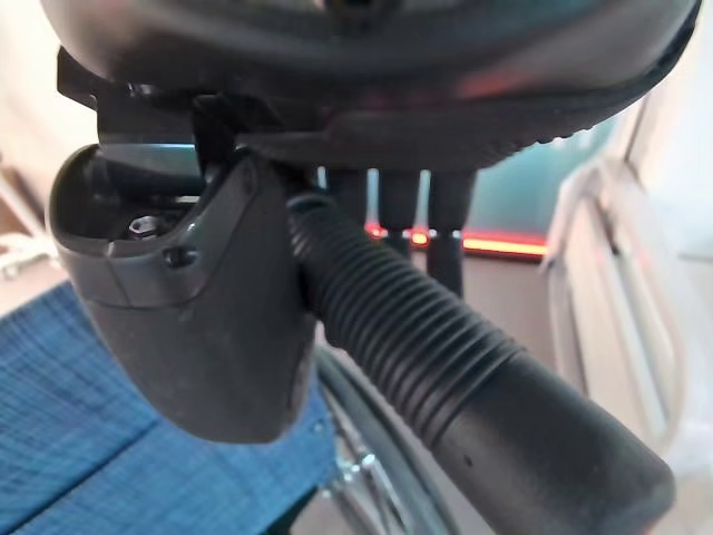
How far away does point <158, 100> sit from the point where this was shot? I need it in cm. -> Estimated at 4.9 cm.
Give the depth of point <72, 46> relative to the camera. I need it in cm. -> That's 4.3 cm.
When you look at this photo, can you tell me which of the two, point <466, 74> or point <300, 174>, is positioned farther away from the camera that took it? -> Point <300, 174> is the more distant one.
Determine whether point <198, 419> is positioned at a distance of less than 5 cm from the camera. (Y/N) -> N
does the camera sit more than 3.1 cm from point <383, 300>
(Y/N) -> Y
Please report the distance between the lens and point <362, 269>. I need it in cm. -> Its depth is about 6.8 cm.
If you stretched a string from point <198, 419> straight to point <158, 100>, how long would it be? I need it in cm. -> Roughly 6.0 cm.
